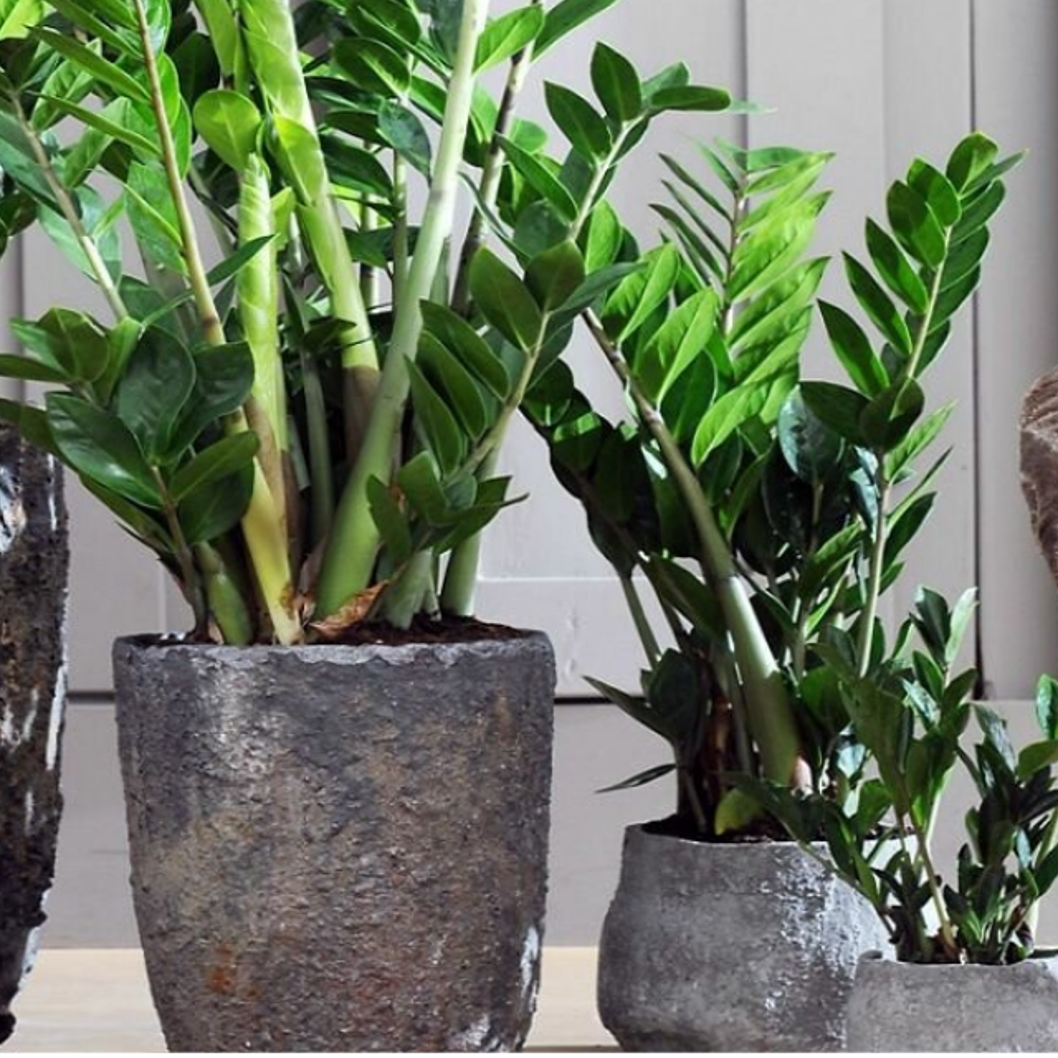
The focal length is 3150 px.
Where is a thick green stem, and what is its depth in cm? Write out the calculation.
Pixel: (728, 587)
Endpoints: (590, 313), (794, 779)
Span in pixels = √((794 − 590)² + (779 − 313)²) = 509 px
Physical span ≈ 39.1 cm
Distance from the camera = focal length × physical span / span in pixels = 3150 × 39.1 / 509 = 242.0 cm
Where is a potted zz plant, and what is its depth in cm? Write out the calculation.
Pixel: (759, 561)
Endpoints: (703, 1047), (802, 156)
Span in pixels = √((802 − 703)² + (1047 − 156)²) = 896 px
Physical span ≈ 69.4 cm
Distance from the camera = focal length × physical span / span in pixels = 3150 × 69.4 / 896 = 244.0 cm
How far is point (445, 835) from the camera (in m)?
2.283
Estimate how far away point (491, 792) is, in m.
2.306
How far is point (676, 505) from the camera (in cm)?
246.2
